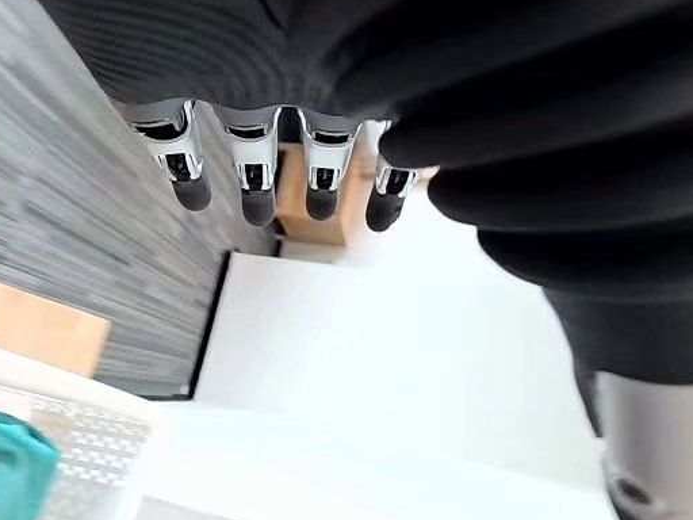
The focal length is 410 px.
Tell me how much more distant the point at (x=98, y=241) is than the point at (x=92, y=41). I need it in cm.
100.5
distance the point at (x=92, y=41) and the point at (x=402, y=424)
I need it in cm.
156.2
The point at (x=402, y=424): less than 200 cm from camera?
yes
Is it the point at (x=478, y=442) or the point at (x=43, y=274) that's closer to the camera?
point at (x=43, y=274)
